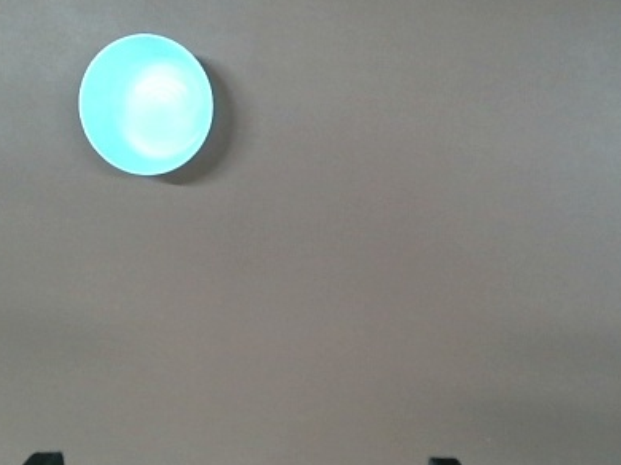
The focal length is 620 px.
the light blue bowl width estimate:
11.9cm
